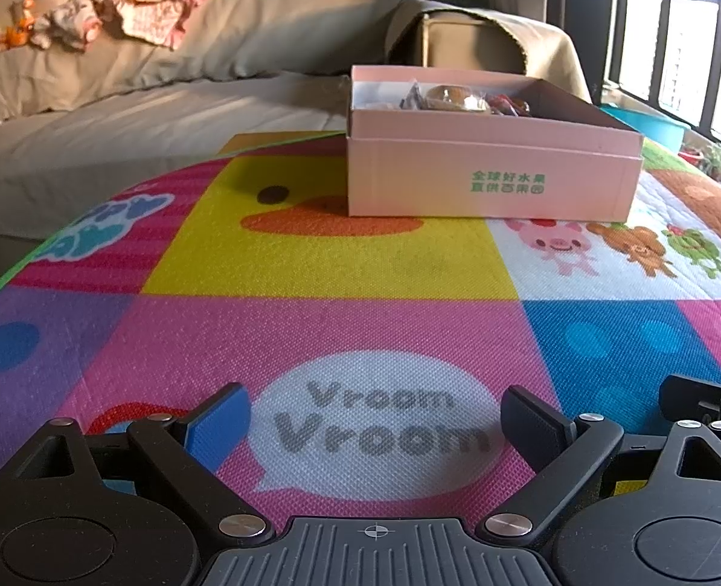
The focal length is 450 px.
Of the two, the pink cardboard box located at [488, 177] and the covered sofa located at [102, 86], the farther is the covered sofa.
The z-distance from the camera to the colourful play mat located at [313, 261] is 9 in.
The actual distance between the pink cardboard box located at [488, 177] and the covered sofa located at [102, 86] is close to 57 in.
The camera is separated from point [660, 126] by 44 in.
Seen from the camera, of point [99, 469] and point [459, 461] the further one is point [459, 461].
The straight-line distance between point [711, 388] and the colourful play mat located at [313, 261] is 8 in.
